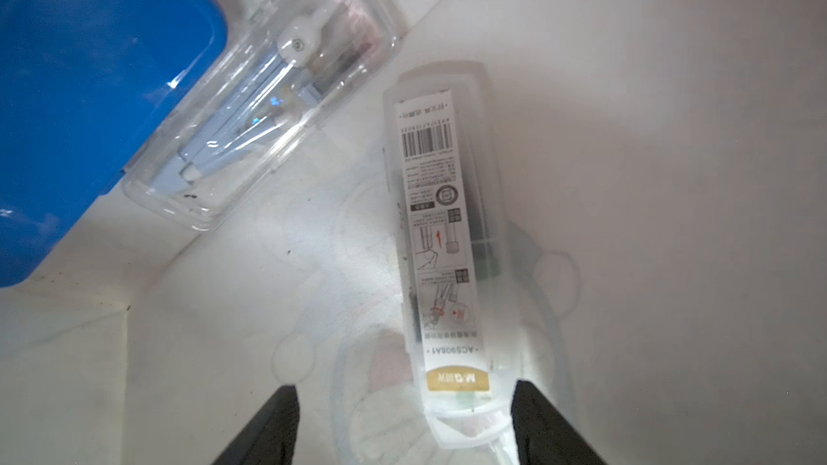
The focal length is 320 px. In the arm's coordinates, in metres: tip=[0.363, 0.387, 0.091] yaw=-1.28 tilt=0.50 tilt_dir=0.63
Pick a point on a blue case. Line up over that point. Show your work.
Blue case: pixel (97, 34)
Where the gripper would land: (414, 354)
Error right in the image ≈ -0.093 m
Error up in the image ≈ 0.105 m
Image right, in the arm's axes = (cos(yaw), sin(yaw)) = (cos(-1.28), sin(-1.28)) = (0.287, -0.958)
Image up, in the arm's axes = (-sin(yaw), cos(yaw)) = (0.958, 0.287)
Move = error right * image right + error up * image up = -0.093 * (0.287, -0.958) + 0.105 * (0.958, 0.287) = (0.074, 0.119) m
Target = tip + move = (0.363, 0.387) + (0.074, 0.119) = (0.437, 0.506) m
Length of the move = sqrt(0.074^2 + 0.119^2) = 0.140 m
Already lined up (within 0.02 m)? 0.140 >= 0.02, so no
